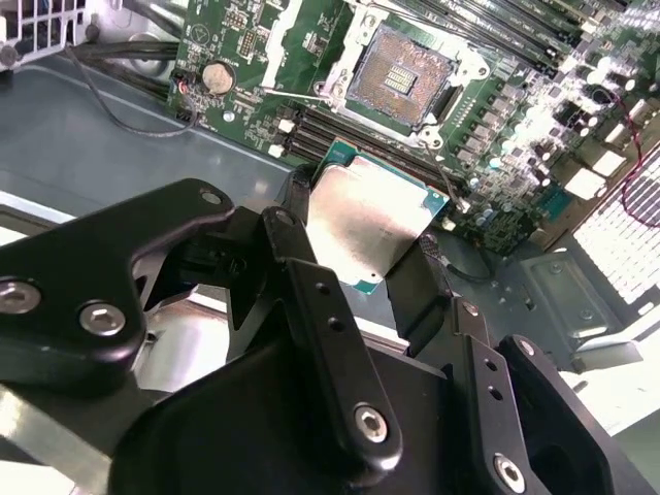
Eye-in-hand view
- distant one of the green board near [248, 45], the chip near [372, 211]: The green board
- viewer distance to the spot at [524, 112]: 28.3 centimeters
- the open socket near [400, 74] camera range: 27.2 centimeters
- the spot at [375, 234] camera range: 15.1 centimeters
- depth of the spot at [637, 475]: 8.5 centimeters
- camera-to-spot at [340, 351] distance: 7.5 centimeters
